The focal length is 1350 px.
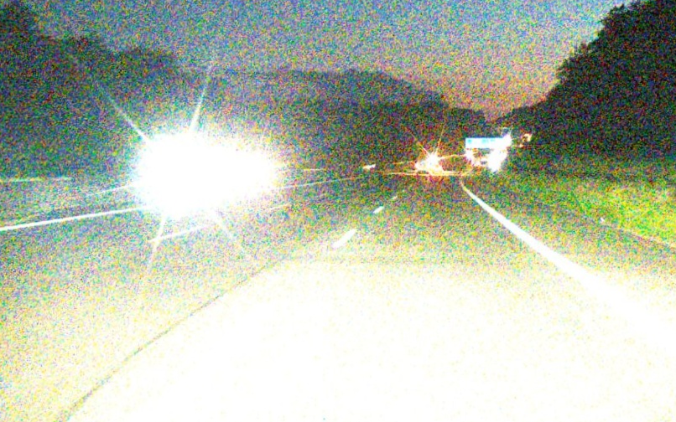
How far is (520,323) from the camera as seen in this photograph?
13.5 m

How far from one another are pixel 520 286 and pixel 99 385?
9.00 m

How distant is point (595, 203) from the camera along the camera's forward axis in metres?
45.2

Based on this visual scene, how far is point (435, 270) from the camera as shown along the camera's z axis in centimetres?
1998

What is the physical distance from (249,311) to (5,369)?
4387mm

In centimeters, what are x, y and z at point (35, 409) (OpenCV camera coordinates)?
(-186, 117, 864)

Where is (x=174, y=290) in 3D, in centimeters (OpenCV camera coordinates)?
(-196, 90, 1661)

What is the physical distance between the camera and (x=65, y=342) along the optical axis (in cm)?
1182

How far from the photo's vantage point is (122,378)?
9.86 metres

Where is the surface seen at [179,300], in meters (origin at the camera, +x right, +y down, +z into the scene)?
(-1.76, 0.95, 15.42)

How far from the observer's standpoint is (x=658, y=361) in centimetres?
1086

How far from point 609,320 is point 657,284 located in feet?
15.5

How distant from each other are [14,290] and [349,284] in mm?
4125

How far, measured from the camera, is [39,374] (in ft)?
33.1

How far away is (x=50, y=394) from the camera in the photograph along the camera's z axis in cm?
919

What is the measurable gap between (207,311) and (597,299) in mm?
4708

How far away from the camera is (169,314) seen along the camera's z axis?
14002 millimetres
